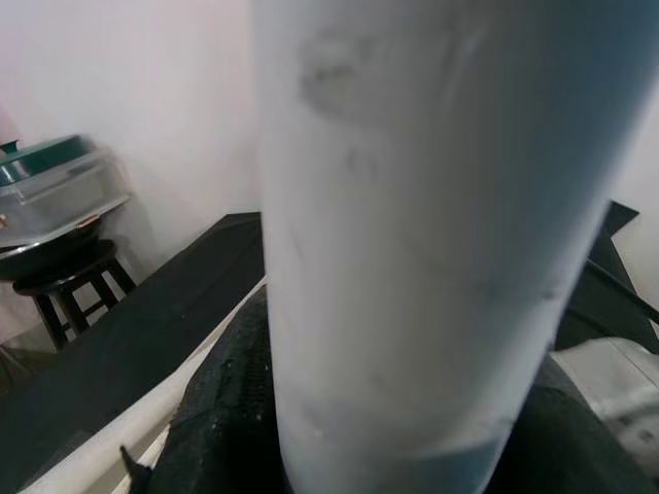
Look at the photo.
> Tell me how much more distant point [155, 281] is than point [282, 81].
27.7 inches
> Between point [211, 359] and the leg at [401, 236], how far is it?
1.6 inches
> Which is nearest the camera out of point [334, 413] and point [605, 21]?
point [605, 21]
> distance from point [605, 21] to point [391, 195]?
1.1 inches
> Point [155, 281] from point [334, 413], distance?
30.3 inches
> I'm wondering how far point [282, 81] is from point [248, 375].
1.7 inches
